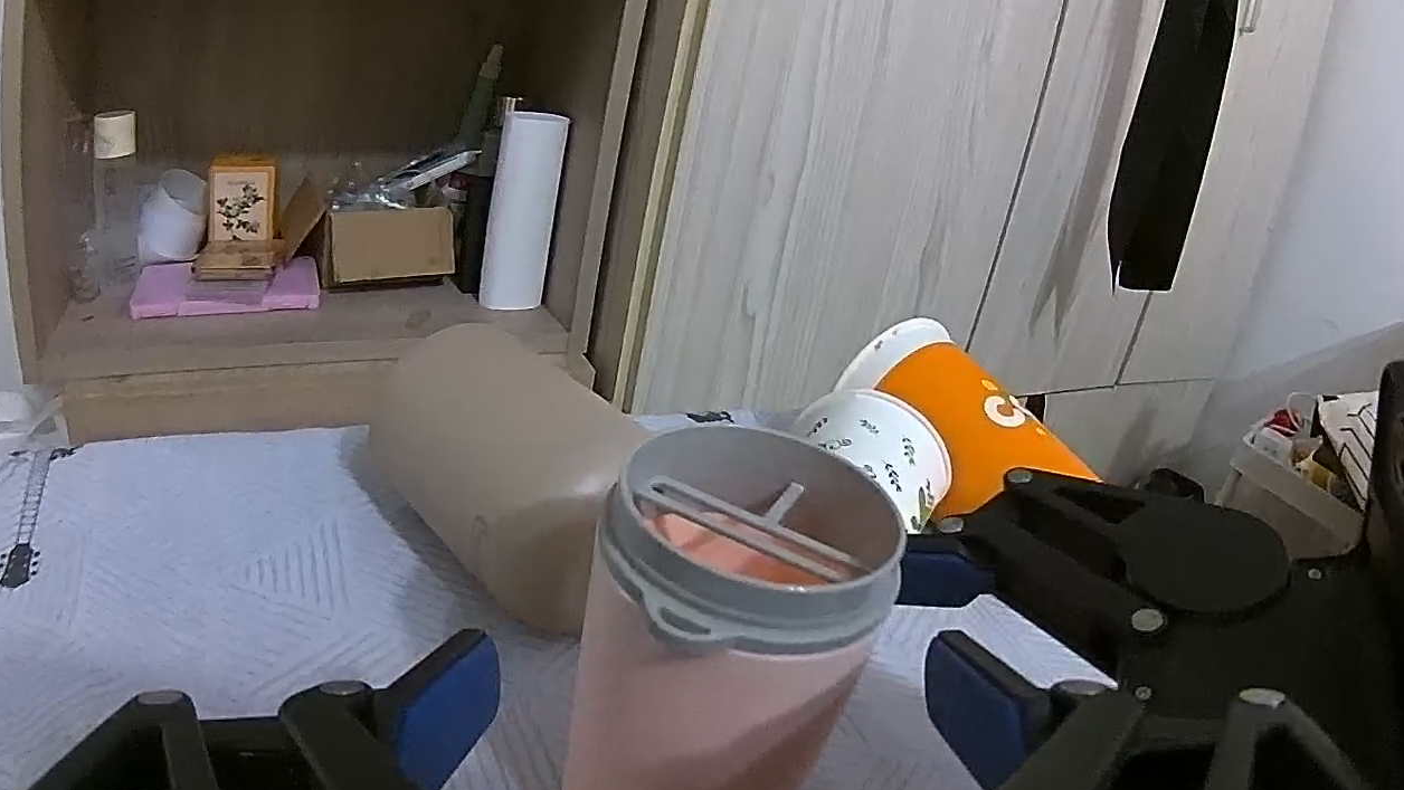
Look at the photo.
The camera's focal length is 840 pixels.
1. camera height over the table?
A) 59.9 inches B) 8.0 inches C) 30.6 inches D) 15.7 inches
B) 8.0 inches
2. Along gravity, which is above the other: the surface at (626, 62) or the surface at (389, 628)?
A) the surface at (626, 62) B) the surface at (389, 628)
A) the surface at (626, 62)
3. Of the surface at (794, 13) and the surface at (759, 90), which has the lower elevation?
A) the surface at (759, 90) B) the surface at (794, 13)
A) the surface at (759, 90)
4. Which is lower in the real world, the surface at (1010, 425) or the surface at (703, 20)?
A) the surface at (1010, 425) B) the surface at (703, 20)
A) the surface at (1010, 425)
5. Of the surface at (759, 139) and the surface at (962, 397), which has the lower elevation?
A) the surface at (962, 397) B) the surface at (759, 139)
A) the surface at (962, 397)
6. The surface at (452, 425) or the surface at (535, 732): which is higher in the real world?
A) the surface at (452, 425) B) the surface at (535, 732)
A) the surface at (452, 425)
